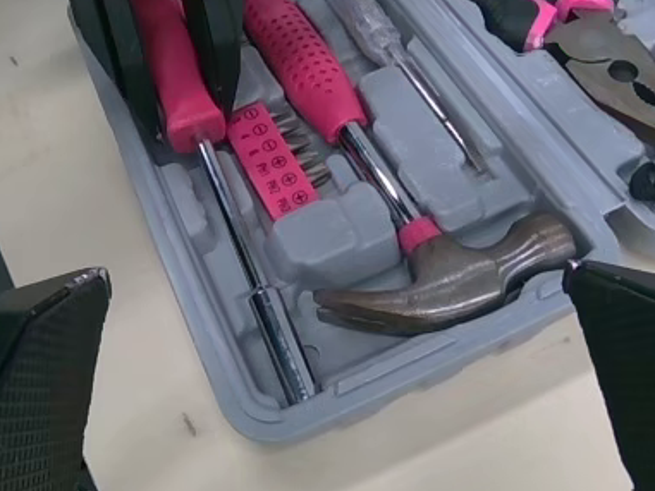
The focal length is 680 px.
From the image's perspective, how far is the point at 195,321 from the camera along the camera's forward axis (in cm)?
19.5

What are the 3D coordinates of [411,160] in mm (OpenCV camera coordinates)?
(26, -27, 220)

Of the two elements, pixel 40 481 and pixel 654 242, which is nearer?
pixel 40 481

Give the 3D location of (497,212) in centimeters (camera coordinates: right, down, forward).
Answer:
(5.1, -1.0, 21.3)

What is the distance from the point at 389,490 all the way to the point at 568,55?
0.505 ft

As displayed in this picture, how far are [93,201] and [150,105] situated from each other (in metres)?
0.041

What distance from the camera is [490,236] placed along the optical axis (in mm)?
211

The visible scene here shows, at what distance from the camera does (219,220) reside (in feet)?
0.709

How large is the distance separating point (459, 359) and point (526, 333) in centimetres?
2.4

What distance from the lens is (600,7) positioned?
24.4 cm

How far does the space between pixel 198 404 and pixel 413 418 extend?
0.060 m

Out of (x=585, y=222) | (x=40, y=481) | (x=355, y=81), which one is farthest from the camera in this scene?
(x=355, y=81)

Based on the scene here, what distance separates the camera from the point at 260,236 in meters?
0.214

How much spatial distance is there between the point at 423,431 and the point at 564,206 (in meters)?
0.077

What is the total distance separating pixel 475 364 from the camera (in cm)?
19.4

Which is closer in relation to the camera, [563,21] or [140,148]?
[140,148]

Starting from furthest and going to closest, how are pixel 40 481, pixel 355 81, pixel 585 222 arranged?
pixel 355 81
pixel 585 222
pixel 40 481

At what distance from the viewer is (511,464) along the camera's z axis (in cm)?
18.3

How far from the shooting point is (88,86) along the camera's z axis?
26.1 centimetres

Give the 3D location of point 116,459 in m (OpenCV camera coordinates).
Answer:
(-0.059, 0.060, 0.189)

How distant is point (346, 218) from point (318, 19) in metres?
0.094

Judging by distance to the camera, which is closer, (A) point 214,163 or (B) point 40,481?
(B) point 40,481

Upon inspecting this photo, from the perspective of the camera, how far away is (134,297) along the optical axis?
213mm
